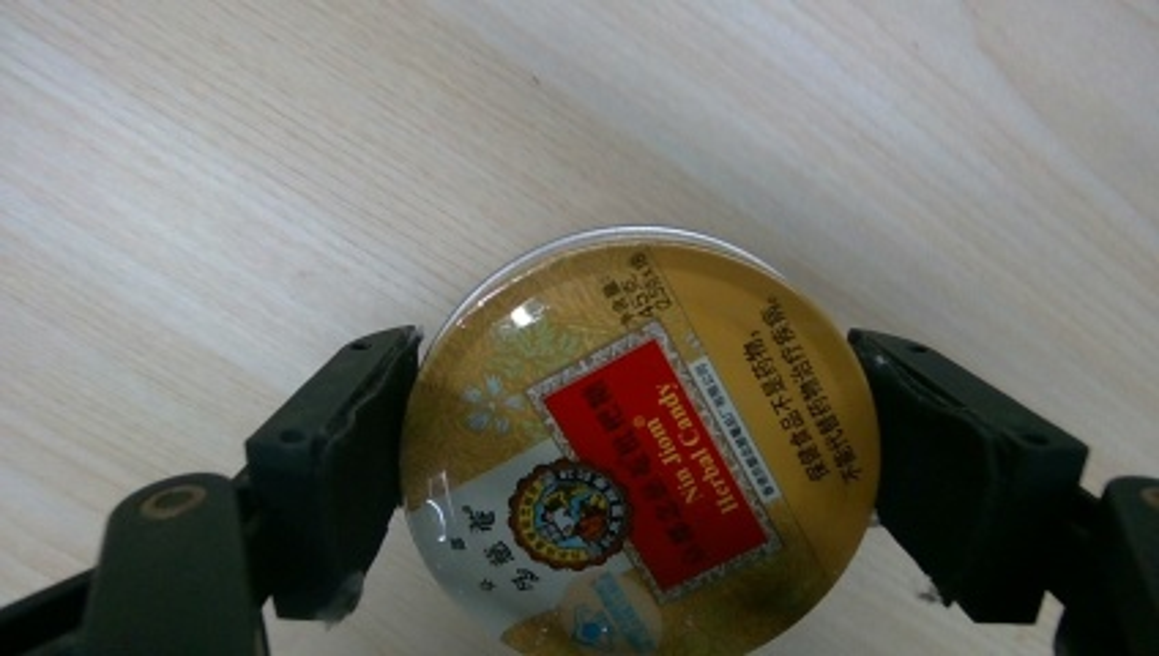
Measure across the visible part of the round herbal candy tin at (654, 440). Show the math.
Actual span: about 6.1 cm
Opposite edges: (403, 440), (876, 440)
Apparent span = 876 - 403 = 473 px
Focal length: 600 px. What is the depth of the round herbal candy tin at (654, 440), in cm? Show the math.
Depth = focal length * actual span / apparent span = 600 * 6.1 / 473 = 7.7 cm
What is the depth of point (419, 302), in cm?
12.2
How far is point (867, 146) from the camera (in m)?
0.121
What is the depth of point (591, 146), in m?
0.119
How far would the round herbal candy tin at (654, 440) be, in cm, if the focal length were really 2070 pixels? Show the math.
Depth = focal length * actual span / apparent span = 2070 * 6.1 / 473 = 26.7 cm
